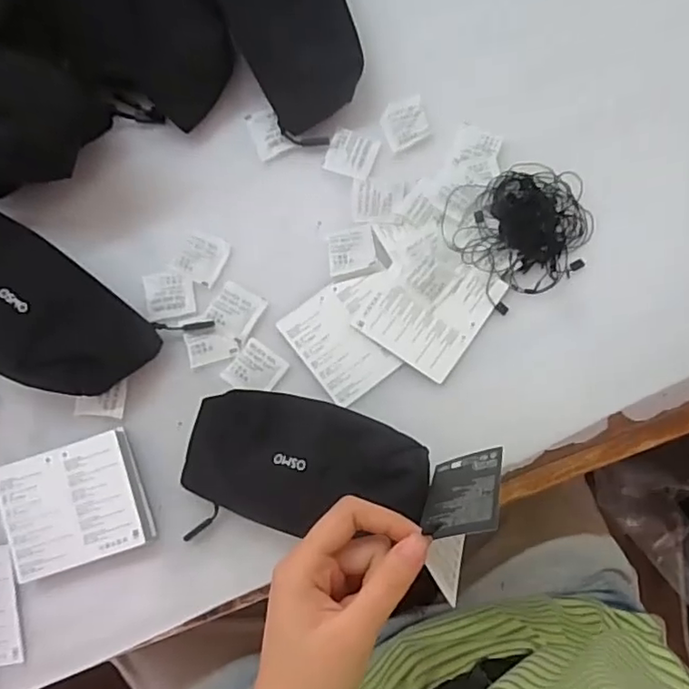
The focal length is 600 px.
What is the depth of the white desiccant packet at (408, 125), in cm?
49.3
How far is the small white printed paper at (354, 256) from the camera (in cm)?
48.4
